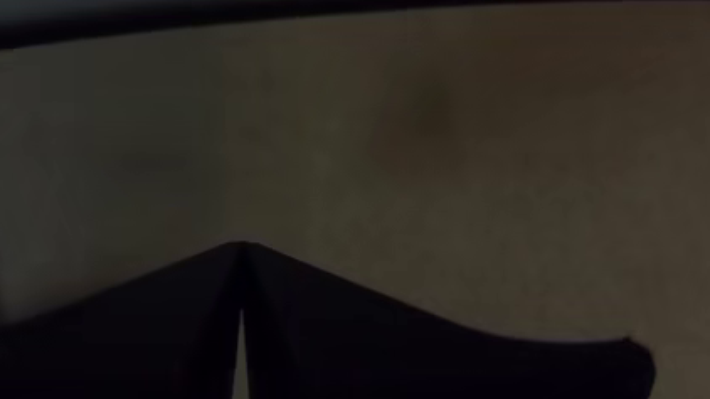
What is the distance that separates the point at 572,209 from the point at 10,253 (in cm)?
15.3

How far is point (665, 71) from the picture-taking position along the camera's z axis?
6.71 inches

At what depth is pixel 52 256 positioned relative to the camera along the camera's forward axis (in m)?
0.133

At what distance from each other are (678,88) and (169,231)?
6.48 inches

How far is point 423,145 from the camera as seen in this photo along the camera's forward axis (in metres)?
0.153

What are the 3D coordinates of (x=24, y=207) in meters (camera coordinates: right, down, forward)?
(-0.085, 0.005, 0.134)

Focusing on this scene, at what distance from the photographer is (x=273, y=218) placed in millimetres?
144

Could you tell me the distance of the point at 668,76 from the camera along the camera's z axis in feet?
0.560

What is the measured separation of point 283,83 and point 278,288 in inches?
3.41

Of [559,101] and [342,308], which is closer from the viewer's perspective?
[342,308]

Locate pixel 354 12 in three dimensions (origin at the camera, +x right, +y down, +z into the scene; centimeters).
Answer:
(0.1, -5.2, 15.8)

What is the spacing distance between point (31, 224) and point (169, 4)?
0.076 m

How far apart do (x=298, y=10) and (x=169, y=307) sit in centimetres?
12.5

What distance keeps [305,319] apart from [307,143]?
0.089 metres

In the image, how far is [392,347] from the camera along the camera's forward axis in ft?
0.186

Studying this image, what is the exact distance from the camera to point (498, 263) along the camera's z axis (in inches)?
5.95

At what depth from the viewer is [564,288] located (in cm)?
15.3

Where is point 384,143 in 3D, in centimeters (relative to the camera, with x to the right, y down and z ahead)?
(0.8, -1.4, 15.2)

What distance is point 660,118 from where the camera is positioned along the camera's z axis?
16.7 cm

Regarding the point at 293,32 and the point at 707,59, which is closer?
the point at 293,32

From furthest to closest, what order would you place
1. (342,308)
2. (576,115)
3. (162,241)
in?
1. (576,115)
2. (162,241)
3. (342,308)

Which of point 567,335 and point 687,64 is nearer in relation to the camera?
point 567,335

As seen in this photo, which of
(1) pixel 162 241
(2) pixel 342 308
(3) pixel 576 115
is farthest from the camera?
(3) pixel 576 115
